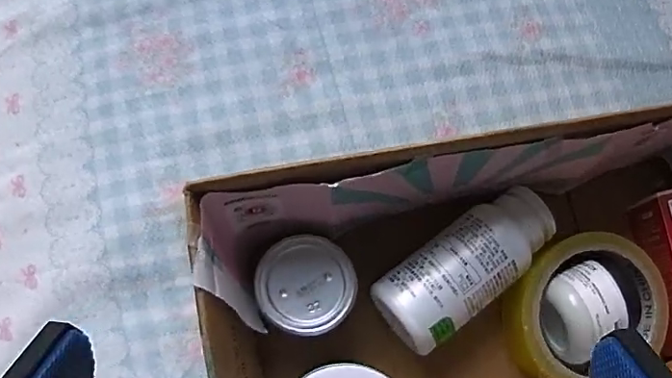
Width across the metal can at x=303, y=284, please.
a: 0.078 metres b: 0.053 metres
b

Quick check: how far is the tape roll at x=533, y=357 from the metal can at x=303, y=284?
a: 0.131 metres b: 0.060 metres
a

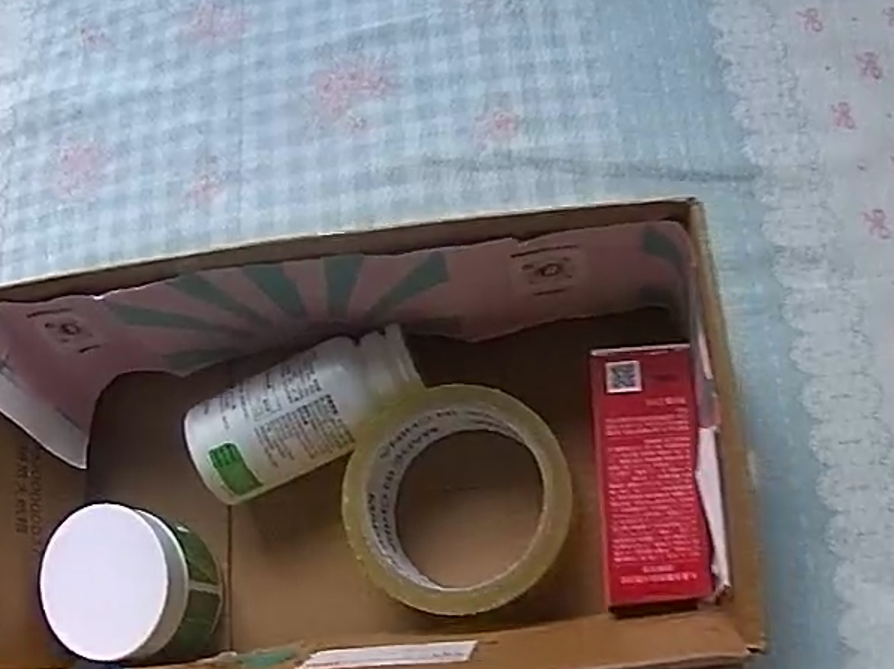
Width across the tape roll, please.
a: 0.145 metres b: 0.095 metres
b

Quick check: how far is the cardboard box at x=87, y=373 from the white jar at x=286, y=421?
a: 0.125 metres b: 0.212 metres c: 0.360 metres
a

